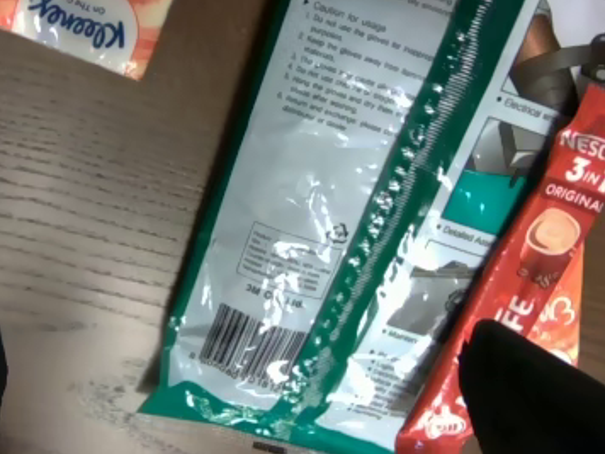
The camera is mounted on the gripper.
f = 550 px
[request] Should the end effector go left or right so it's aligned with the teal packet seen at [362, 206]?
(A) right (B) left
[reply] A
[request] Along the approach direction, how far must the gripper still advance to reach the teal packet seen at [362, 206]?
(A) 98 millimetres (B) 22 millimetres (C) 208 millimetres (D) 46 millimetres
[reply] A
